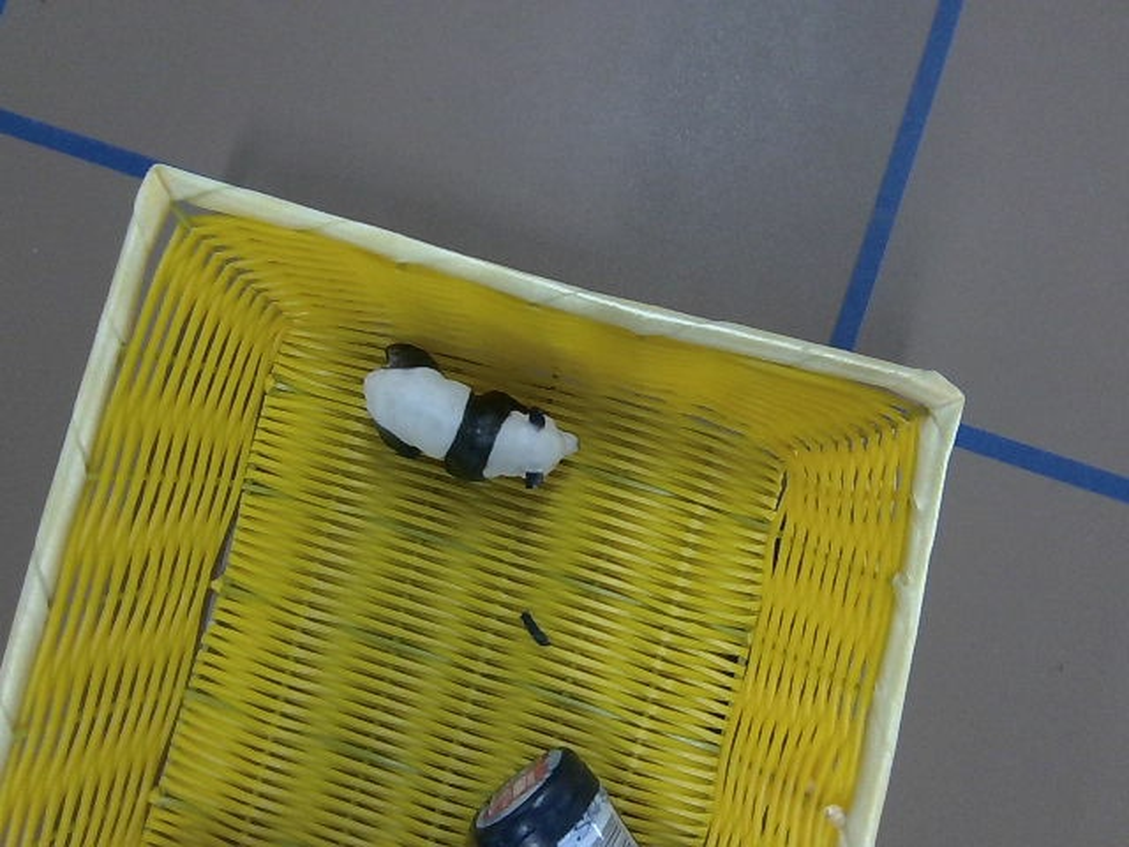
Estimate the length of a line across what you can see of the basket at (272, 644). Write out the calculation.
True size: about 29.0 cm
Edge pixels: (50, 495), (897, 723)
Size in the image = sqrt((897 - 50)^2 + (723 - 495)^2) = 877 px
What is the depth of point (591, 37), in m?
0.351
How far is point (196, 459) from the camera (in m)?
0.316
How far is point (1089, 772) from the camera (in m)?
0.327
